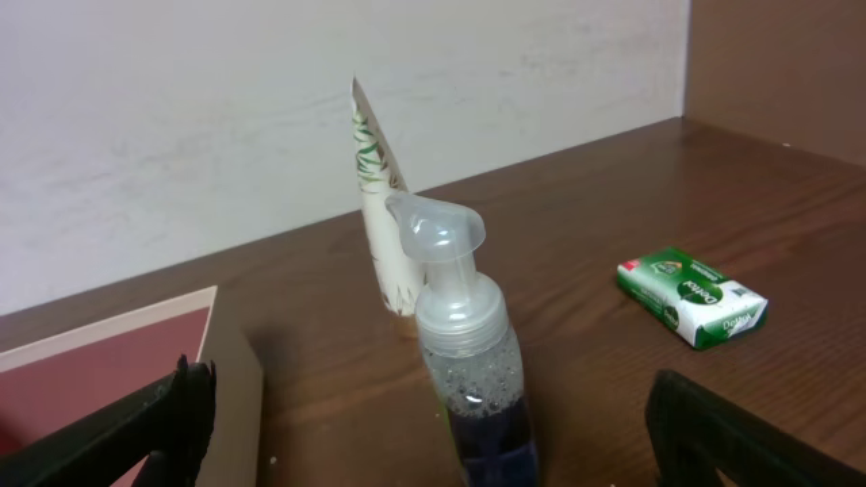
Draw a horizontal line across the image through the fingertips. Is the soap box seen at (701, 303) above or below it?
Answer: Above.
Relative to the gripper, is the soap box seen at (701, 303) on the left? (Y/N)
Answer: N.
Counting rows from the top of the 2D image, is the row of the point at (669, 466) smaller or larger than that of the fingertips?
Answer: Larger.
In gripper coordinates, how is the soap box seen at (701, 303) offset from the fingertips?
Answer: 0.186 metres right, 0.092 metres down and 0.184 metres forward.
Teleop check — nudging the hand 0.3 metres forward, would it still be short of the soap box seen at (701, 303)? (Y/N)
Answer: N.
